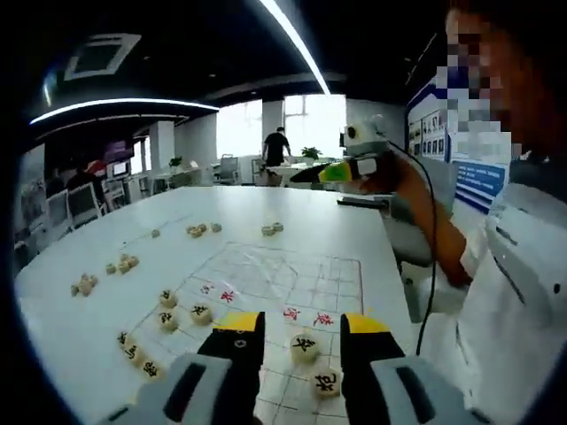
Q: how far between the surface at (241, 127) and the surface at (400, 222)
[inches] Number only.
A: 199.6
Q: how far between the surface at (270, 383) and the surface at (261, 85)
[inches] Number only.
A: 190.4
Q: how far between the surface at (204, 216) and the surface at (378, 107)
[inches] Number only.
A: 192.2
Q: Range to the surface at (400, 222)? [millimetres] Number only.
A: 1150
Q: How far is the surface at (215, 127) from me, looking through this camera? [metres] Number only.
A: 4.750
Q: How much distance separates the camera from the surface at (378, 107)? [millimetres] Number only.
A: 3602
